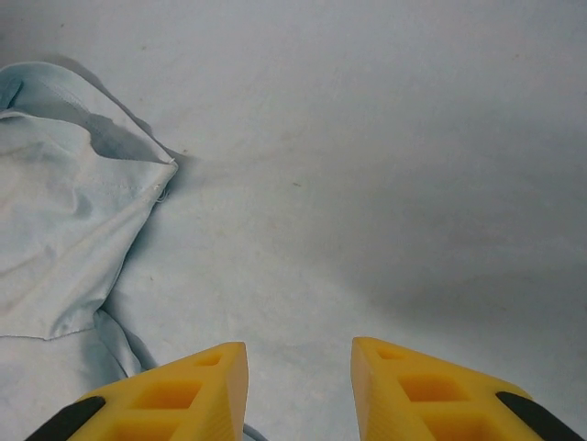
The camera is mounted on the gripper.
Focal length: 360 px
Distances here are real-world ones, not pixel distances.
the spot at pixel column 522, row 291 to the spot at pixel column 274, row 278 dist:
10.2cm
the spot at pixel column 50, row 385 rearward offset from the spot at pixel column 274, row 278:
3.0cm
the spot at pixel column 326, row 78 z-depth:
16.9cm
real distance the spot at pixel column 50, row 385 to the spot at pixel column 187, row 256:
11.0cm
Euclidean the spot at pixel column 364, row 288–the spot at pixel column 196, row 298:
8.3cm
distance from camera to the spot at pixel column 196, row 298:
17.7cm
